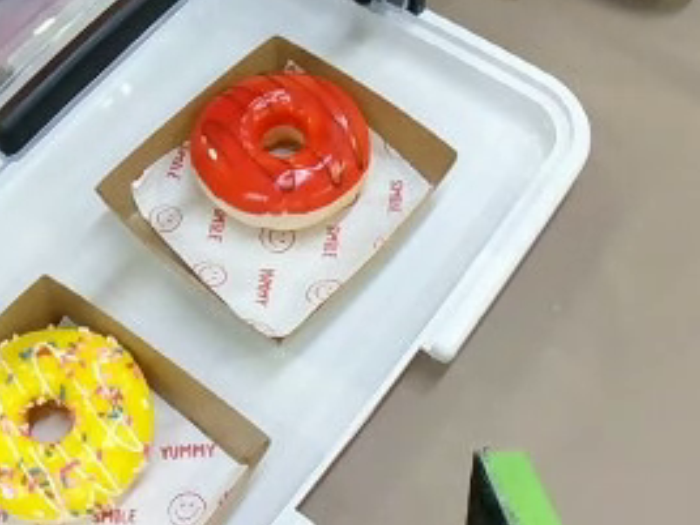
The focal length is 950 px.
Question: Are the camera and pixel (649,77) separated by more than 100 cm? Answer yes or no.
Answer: No

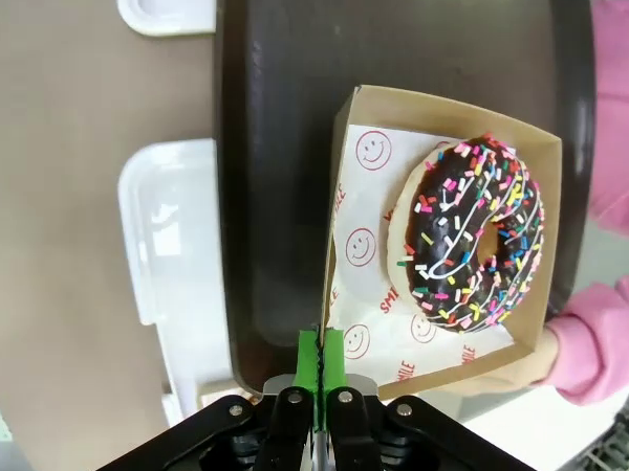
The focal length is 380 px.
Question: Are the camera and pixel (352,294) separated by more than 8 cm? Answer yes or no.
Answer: Yes

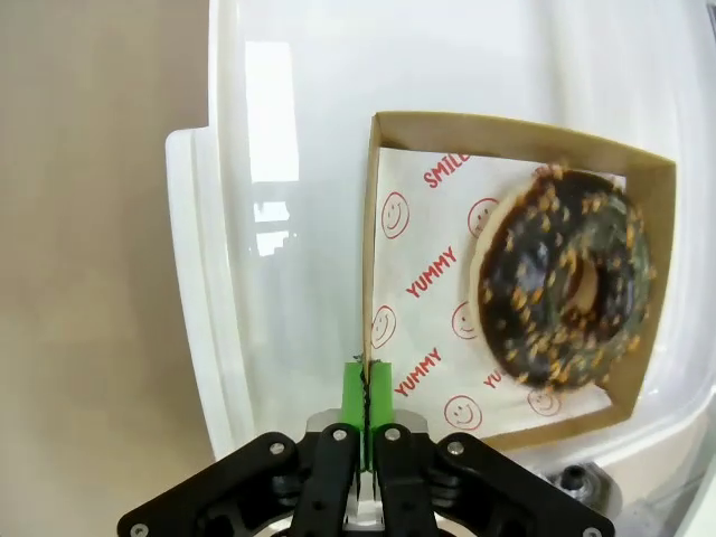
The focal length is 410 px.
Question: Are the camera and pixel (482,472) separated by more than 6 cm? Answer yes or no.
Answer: Yes

